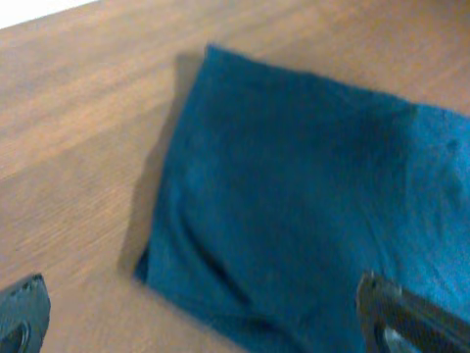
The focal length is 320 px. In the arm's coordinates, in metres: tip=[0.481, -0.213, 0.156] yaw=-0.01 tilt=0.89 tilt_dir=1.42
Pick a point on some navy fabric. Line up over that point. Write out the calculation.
Navy fabric: at (333, 181)
Spot straight below the gripper: (164, 306)
Error right in the picture: about 0.152 m
Error up in the picture: about 0.112 m
Picture right, in the arm's axes = (cos(yaw), sin(yaw)) = (cos(-0.01), sin(-0.01)) = (1.000, -0.010)
Picture up, in the arm's axes = (-sin(yaw), cos(yaw)) = (0.010, 1.000)
Move = error right * picture right + error up * picture up = 0.152 * (1.000, -0.010) + 0.112 * (0.010, 1.000) = (0.153, 0.110) m
New position = tip + move = (0.481, -0.213) + (0.153, 0.110) = (0.634, -0.103) m
Length of the move = sqrt(0.153^2 + 0.110^2) = 0.188 m
Lined up to begin with (within 0.02 m)? 0.188 >= 0.02, so no
